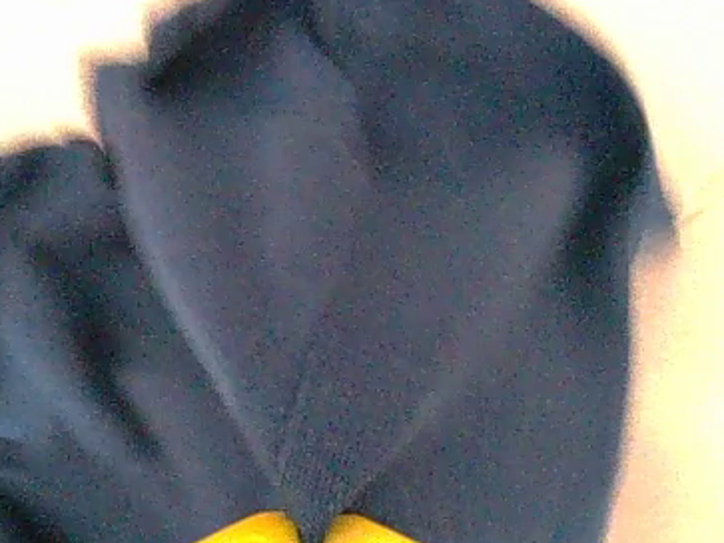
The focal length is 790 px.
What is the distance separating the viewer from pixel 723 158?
233 mm

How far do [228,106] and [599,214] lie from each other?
10.5cm

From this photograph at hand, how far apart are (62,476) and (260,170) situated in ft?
0.333

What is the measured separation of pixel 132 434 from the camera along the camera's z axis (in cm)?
21.2

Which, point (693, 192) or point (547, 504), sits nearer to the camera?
point (547, 504)

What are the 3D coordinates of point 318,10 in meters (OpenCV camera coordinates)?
(-0.013, -0.076, 0.230)

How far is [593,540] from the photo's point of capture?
0.656 ft

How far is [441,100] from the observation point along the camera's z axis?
8.67 inches

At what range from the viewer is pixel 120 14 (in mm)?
318

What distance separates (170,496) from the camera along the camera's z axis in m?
0.206

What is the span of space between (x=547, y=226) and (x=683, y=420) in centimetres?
6.6

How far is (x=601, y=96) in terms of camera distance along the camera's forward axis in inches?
8.77

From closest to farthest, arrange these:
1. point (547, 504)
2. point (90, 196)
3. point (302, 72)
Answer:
point (547, 504) → point (302, 72) → point (90, 196)

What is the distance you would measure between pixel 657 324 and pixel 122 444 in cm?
15.3

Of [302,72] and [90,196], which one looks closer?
[302,72]

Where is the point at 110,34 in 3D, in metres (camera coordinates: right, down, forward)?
(-0.104, -0.098, 0.317)

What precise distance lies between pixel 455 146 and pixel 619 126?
4.7 cm

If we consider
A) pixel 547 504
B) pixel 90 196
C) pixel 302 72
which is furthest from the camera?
pixel 90 196

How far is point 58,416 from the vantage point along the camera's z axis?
0.216 meters

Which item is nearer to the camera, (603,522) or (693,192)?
(603,522)

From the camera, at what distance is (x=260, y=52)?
0.224 m

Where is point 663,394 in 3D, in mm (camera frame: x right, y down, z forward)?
(83, 34, 223)

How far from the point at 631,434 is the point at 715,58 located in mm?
114
